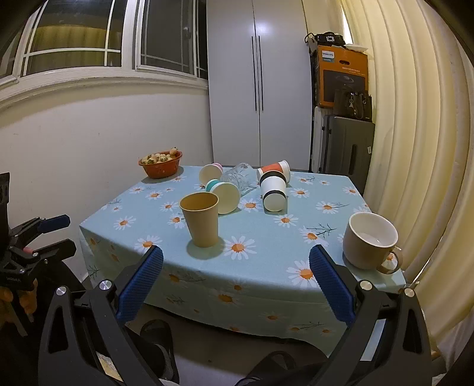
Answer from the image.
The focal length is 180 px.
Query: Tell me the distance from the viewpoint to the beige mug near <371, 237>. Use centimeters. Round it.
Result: 28 cm
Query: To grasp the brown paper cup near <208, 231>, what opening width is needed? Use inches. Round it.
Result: 2 in
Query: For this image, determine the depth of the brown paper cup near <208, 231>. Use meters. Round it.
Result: 0.32 m
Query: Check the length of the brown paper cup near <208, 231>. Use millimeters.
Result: 104 mm
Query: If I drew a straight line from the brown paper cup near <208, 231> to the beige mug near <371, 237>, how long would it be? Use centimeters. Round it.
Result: 32 cm
